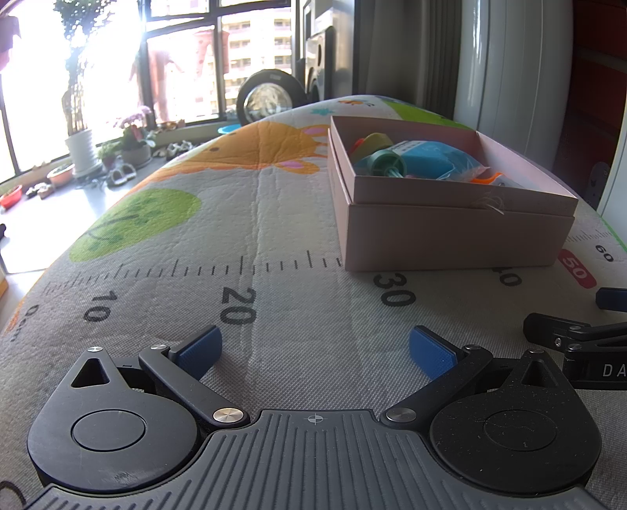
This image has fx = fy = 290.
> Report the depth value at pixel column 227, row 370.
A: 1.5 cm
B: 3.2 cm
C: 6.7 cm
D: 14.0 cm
D
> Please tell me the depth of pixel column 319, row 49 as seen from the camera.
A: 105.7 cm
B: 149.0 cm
A
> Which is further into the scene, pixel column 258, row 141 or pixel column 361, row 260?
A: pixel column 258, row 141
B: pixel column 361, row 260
A
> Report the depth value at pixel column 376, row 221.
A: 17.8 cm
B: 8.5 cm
A
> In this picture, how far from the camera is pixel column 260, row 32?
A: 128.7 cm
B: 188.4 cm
B
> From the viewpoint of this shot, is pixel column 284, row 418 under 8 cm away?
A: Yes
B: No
A
